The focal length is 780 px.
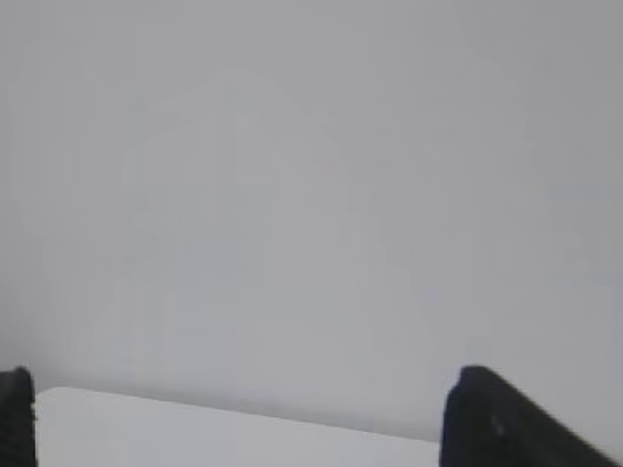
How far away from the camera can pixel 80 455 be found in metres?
0.81

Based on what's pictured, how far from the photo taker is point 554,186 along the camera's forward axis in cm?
63.7

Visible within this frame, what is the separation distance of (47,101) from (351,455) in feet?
1.55

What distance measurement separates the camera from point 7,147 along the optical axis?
854 mm

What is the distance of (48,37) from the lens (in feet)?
2.54

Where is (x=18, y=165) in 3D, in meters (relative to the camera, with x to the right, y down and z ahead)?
(-0.328, -0.076, 0.858)

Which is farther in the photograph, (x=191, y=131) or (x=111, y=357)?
(x=111, y=357)

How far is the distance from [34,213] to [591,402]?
0.61m

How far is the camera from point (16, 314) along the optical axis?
965mm

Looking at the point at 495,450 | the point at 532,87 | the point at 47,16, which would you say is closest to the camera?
the point at 495,450

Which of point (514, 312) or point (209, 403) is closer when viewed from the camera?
point (514, 312)

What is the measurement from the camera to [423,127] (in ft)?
2.16

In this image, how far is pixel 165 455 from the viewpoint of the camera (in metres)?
0.79

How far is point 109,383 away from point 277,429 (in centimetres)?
24.9

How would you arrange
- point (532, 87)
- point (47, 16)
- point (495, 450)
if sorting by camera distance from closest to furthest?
point (495, 450), point (532, 87), point (47, 16)

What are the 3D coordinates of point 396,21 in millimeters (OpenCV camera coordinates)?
(66, -168, 632)

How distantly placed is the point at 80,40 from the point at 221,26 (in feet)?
0.53

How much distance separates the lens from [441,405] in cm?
76.6

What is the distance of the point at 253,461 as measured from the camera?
765 mm

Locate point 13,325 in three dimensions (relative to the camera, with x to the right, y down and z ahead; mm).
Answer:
(-380, 118, 976)

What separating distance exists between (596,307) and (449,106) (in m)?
0.20

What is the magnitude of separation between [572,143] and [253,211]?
0.957 feet
